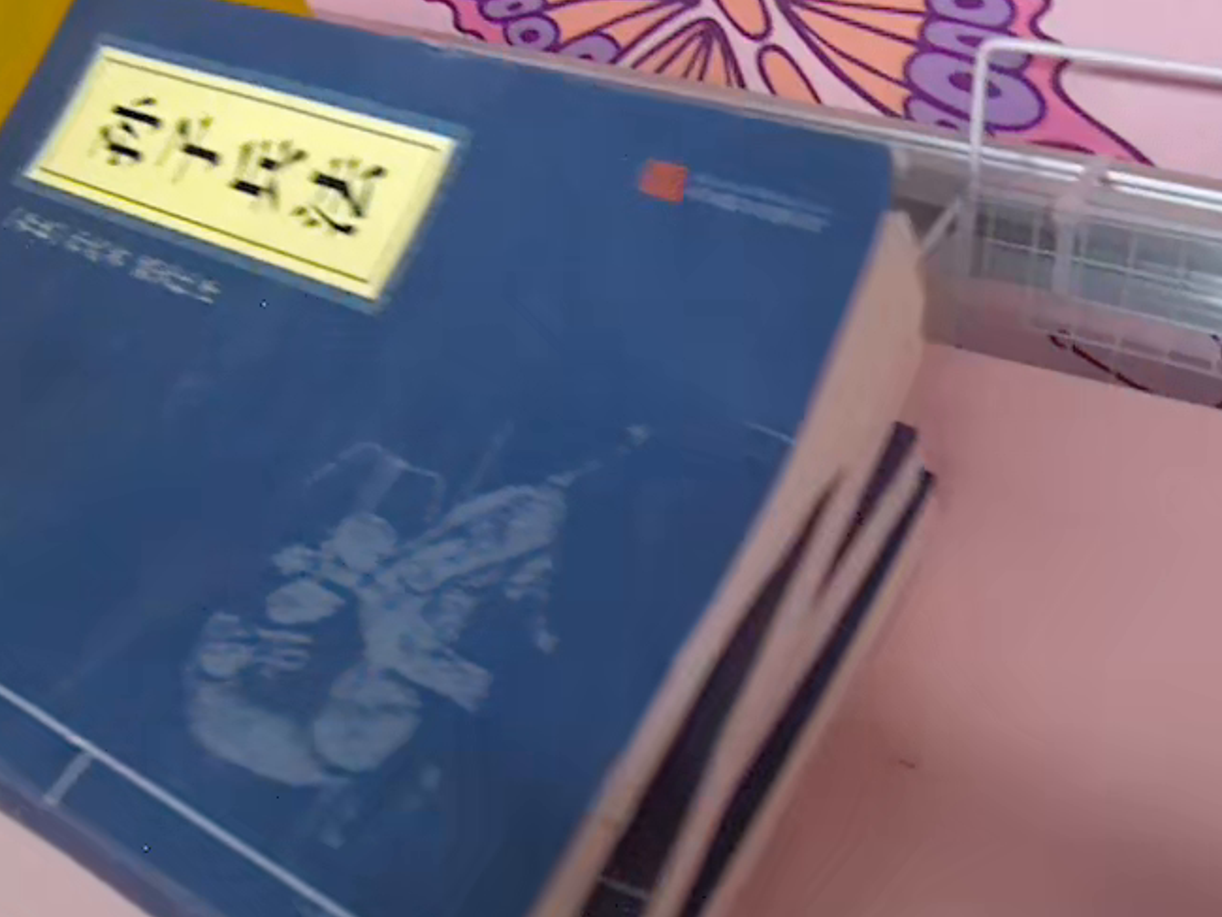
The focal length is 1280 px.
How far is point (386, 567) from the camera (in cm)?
17.9
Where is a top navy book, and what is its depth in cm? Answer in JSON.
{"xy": [290, 432], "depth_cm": 19.7}
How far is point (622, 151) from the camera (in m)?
0.203
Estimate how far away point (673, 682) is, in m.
0.161
